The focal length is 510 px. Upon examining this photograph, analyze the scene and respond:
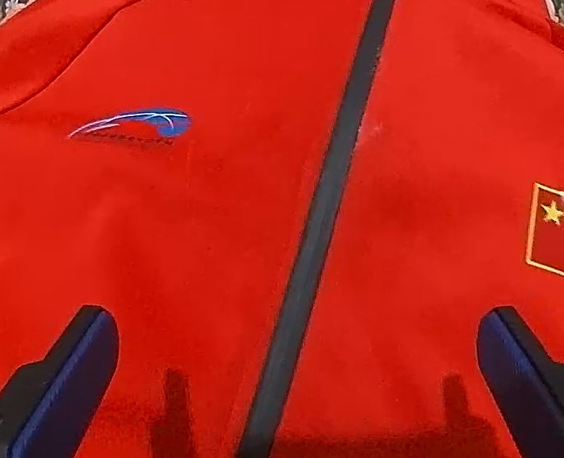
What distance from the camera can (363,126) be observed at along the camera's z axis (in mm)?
201

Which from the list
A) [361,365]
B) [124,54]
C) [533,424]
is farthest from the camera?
[124,54]

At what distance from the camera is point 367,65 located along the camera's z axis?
211 millimetres

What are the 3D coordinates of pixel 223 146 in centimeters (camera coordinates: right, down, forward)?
(-2.5, -3.4, 21.0)

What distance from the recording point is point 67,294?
0.634ft

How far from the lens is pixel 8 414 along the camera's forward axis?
0.244 ft

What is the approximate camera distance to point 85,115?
0.778 ft

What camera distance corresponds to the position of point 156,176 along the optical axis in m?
0.210

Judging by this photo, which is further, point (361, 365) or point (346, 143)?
point (346, 143)

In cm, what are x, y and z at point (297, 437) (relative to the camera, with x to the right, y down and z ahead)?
(0.5, 7.2, 16.3)

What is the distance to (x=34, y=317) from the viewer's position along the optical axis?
0.626 ft

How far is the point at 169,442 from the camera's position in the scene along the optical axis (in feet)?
0.542

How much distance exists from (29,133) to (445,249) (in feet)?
0.694

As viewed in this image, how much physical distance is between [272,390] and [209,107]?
0.125 meters

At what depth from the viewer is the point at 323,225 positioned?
189 mm

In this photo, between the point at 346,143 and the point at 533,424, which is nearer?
the point at 533,424

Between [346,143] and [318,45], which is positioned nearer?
[346,143]

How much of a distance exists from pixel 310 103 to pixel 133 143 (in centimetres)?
8.2

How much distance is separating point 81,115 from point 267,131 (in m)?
0.101

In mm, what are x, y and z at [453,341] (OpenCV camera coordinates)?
(61, 41, 171)

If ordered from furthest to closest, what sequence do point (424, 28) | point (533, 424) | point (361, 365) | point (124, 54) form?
point (124, 54) > point (424, 28) > point (361, 365) > point (533, 424)

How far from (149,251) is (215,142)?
0.177 ft

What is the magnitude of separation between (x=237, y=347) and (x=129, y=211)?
0.244 feet
